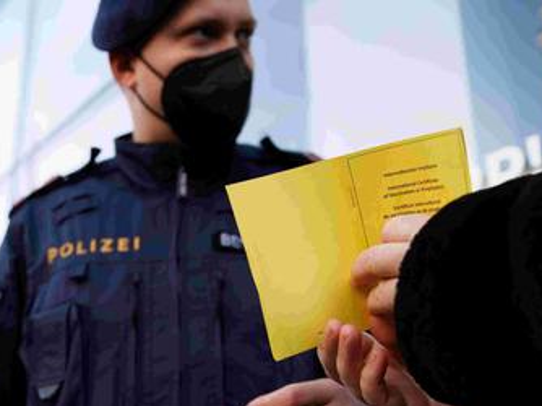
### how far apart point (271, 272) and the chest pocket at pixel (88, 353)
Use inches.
~16.4 inches

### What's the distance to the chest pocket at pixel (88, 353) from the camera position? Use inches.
~39.6 inches

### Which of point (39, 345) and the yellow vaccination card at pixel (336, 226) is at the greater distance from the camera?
point (39, 345)

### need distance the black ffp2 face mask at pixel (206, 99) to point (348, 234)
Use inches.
~17.9 inches

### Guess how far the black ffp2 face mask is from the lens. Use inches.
~40.5 inches

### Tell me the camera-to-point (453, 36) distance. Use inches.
~50.9 inches

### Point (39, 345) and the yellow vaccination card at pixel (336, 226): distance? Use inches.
~19.9 inches

